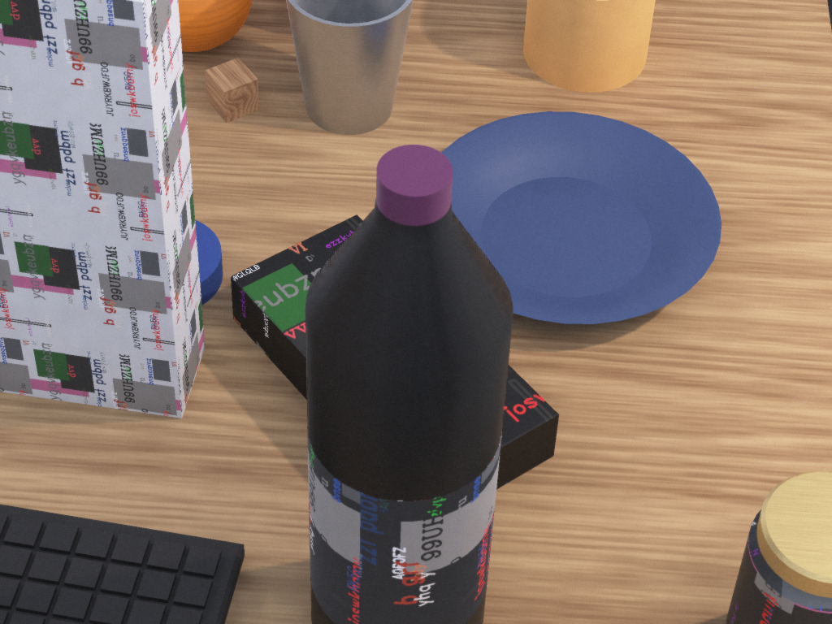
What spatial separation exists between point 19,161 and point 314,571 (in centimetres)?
24.7

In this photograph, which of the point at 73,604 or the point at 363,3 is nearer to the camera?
the point at 73,604

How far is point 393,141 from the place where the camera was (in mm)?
1221

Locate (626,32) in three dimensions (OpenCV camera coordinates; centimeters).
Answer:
(13.6, -18.1, 122.9)

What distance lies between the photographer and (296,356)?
105.5 cm

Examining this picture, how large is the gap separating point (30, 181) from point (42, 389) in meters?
0.161

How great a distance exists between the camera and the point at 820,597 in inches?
34.32

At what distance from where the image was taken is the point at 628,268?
3.753 feet

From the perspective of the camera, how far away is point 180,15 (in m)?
1.226

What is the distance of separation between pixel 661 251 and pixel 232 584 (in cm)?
34.8

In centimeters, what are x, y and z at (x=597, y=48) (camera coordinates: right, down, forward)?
(11.8, -17.1, 123.2)

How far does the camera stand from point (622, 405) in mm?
1076

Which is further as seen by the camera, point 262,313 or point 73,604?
point 262,313

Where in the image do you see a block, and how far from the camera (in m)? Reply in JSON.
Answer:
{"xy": [231, 89], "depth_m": 1.212}

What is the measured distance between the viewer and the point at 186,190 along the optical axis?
990mm

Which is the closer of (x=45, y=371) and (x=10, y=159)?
(x=10, y=159)

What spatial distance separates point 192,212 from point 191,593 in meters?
0.201

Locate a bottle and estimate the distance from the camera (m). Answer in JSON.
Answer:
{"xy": [405, 407], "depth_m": 0.785}

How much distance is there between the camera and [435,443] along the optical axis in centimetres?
80.4
